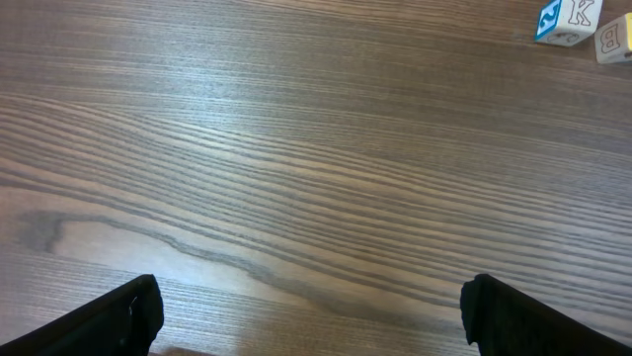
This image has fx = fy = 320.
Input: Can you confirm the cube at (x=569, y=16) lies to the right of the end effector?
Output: yes
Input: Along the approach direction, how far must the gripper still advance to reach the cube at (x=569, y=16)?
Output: Roughly 210 mm ahead of the tips.
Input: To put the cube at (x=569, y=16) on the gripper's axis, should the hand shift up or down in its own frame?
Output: It's up.
